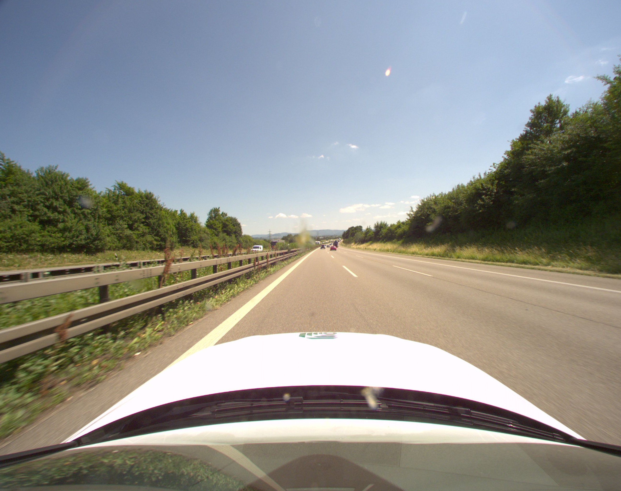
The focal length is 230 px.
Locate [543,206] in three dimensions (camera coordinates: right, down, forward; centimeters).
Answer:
(2407, -392, 2451)

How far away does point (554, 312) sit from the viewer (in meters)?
5.13

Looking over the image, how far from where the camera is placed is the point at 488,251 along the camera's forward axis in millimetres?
20896

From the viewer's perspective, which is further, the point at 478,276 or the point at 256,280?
the point at 478,276

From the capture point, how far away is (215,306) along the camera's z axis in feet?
18.5

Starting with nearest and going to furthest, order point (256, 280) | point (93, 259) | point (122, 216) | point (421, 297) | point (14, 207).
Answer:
point (421, 297) < point (256, 280) < point (14, 207) < point (93, 259) < point (122, 216)

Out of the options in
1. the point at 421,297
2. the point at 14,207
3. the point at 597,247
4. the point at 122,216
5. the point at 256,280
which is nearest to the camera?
the point at 421,297

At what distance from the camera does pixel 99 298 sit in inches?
167

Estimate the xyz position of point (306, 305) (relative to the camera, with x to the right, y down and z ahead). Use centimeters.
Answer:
(-21, 155, 592)

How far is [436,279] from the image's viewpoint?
10290mm

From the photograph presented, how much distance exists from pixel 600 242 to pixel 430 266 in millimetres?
10244

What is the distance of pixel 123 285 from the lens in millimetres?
4372

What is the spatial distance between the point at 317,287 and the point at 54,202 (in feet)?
104

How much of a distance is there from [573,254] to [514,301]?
1491 cm

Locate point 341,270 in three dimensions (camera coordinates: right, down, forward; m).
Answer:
(1.66, 1.61, 14.47)

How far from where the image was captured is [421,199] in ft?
149

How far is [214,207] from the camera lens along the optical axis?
6445 centimetres

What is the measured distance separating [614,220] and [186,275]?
26.2 m

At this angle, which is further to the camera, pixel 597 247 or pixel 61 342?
pixel 597 247

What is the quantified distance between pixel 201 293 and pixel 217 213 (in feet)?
207

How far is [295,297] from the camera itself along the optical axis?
6946 mm

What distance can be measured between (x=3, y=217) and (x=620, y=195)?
49.2m
